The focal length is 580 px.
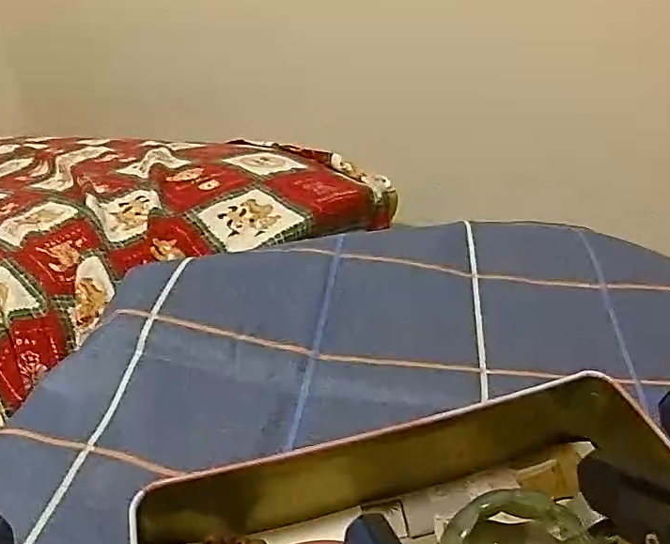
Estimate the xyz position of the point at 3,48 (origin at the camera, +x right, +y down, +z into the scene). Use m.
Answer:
(-1.311, -1.016, 2.032)

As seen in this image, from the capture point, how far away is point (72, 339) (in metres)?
0.345

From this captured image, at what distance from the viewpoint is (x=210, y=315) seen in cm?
32.3

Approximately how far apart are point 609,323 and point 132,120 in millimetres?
1891

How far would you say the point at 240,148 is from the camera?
0.703 metres

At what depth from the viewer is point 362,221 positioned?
0.568 metres

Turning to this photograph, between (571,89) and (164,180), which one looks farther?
(571,89)

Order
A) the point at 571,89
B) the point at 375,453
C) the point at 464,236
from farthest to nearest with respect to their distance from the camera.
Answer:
the point at 571,89, the point at 464,236, the point at 375,453

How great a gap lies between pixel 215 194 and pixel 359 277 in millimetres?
209

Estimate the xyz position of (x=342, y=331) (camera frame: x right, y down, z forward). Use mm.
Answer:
(4, 33, 328)

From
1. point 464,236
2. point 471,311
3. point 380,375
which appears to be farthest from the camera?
point 464,236

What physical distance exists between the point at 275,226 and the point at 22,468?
293mm

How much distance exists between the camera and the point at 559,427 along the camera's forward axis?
242mm

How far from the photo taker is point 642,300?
357 millimetres

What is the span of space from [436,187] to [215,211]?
1109 mm

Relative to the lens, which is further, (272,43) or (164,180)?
(272,43)

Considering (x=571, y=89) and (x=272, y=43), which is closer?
(x=571, y=89)

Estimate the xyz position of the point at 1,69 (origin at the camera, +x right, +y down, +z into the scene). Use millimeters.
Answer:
(-1360, -948, 2100)

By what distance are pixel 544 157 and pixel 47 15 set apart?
1.749 meters

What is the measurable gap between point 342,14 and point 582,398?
135.7 centimetres

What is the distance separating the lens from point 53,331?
1.119 ft

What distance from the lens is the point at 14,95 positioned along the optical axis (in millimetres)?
2154

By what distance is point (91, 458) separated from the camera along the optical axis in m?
0.241
